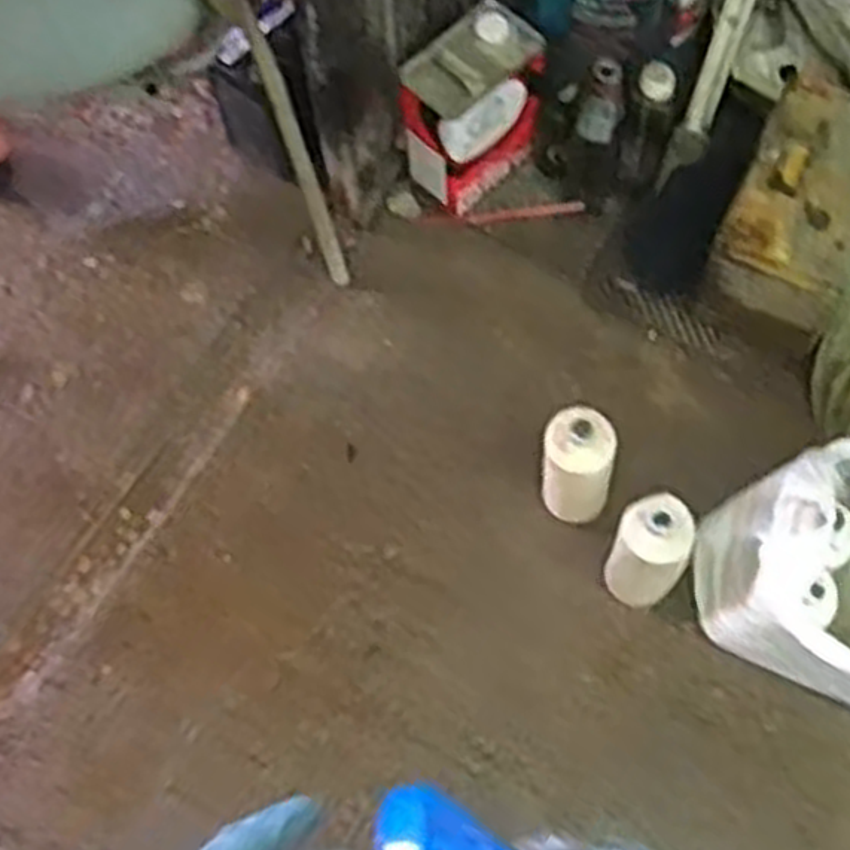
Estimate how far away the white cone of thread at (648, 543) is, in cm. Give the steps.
Edges: (670, 493), (631, 608)
Physical span: about 14.4 cm
Apparent span = sqrt((670 - 631)^2 + (608 - 493)^2) = 121 px
Focal length: about 1140 px
Distance = focal length * physical span / apparent span = 1140 * 14.4 / 121 = 135.7 cm
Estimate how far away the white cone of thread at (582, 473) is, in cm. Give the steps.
Edges: (586, 406), (569, 525)
Physical span: about 14.6 cm
Apparent span = sqrt((586 - 569)^2 + (525 - 406)^2) = 120 px
Distance = focal length * physical span / apparent span = 1140 * 14.6 / 120 = 138.7 cm
